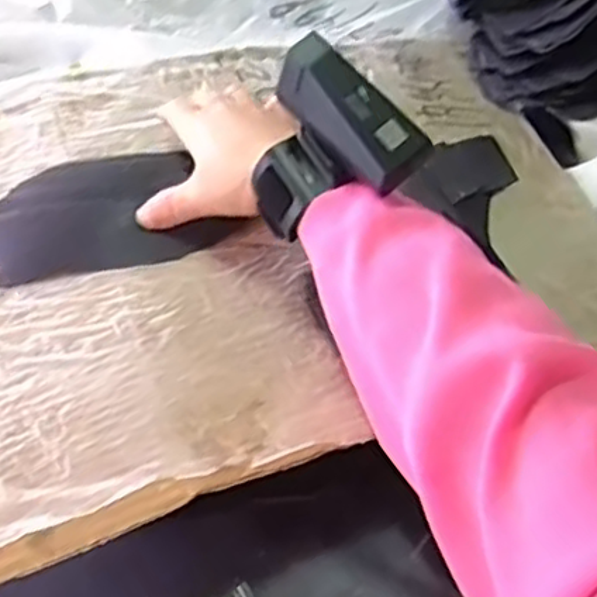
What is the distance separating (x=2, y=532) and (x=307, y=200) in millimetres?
205

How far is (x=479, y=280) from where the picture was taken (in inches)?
13.16

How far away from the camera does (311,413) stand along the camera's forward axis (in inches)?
16.27

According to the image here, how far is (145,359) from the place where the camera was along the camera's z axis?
0.44 metres

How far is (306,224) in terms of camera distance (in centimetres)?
40.2

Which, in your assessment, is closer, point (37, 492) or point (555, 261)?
point (37, 492)

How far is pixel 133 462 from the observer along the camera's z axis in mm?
401

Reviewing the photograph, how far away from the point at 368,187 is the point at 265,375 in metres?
0.11

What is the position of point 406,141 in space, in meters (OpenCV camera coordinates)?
(0.048, -0.067, 0.372)

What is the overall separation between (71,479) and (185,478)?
0.05 meters

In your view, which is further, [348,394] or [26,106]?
[26,106]

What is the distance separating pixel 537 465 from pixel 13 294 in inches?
12.45

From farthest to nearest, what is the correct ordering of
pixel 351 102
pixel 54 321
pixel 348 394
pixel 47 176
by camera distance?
pixel 47 176 > pixel 54 321 > pixel 348 394 > pixel 351 102

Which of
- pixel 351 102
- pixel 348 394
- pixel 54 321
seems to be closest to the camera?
pixel 351 102

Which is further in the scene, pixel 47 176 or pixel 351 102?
pixel 47 176

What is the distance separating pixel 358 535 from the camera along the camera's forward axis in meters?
0.43

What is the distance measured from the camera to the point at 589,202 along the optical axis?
1.817ft

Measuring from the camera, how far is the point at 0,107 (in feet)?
1.94

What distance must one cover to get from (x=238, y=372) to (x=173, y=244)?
0.10m

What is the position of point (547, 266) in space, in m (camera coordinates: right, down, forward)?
(0.151, -0.019, 0.499)

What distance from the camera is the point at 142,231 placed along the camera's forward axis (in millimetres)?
501

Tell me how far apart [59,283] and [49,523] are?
0.14 metres

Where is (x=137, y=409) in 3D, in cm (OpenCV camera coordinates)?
(-7.7, 5.5, 41.8)
